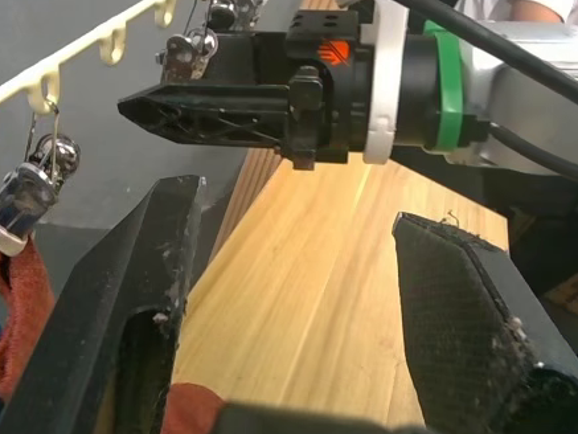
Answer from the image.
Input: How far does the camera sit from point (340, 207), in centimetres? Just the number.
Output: 58.5
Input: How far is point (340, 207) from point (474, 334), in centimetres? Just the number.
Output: 51.2
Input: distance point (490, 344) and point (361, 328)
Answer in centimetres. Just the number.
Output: 39.6
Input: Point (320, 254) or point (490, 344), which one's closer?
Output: point (490, 344)
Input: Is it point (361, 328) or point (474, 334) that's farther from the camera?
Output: point (361, 328)
